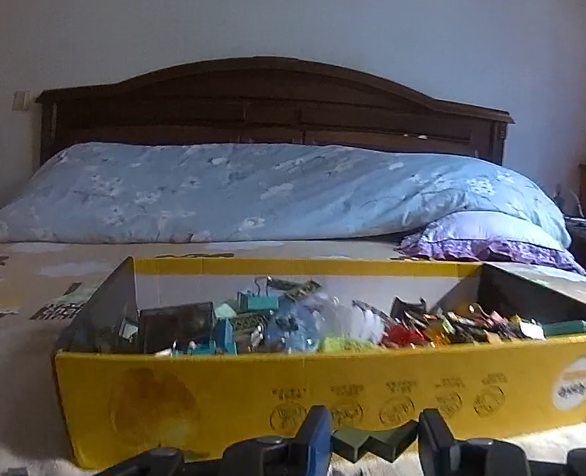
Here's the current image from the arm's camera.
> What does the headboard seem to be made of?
Dark wood
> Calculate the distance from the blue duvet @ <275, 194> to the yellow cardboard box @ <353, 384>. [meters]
roughly 1.23 m
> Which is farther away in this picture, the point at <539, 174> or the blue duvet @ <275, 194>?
The point at <539, 174>, I'd say.
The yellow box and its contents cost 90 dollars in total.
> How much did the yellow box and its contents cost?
90 dollars
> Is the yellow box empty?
No, it holds many items
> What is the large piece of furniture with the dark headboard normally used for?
Sleeping
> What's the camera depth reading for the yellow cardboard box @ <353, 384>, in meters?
The yellow cardboard box @ <353, 384> sits about 0.33 m away.
